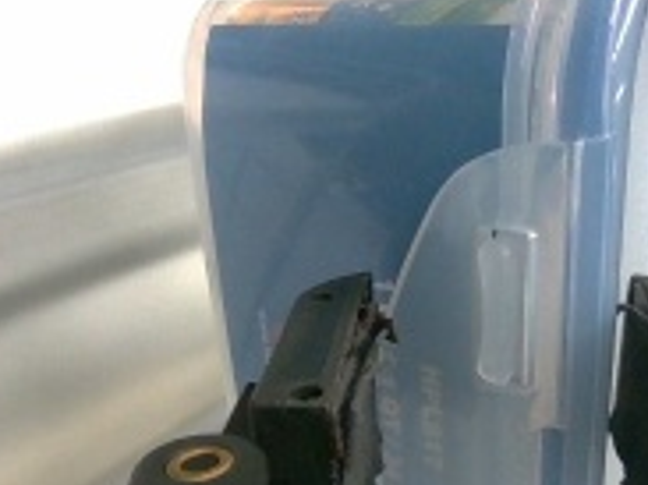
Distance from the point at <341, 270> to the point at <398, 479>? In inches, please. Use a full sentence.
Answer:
The distance of the point at <398, 479> from the point at <341, 270> is about 1.6 inches.
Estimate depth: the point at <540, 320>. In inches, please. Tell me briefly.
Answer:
The point at <540, 320> sits 4.1 inches from the camera.
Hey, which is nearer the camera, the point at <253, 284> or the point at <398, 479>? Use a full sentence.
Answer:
In this photo, of the point at <253, 284> and the point at <398, 479>, the one closer to the camera is the point at <398, 479>.
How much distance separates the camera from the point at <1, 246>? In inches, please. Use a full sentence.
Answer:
In this image, the depth of the point at <1, 246> is roughly 14.9 inches.
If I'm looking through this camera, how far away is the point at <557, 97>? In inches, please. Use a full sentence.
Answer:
From the viewpoint of this photo, the point at <557, 97> is 3.7 inches away.
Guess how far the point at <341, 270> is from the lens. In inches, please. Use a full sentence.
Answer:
The range from the camera to the point at <341, 270> is 5.8 inches.
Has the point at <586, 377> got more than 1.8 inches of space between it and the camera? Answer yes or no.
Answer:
yes
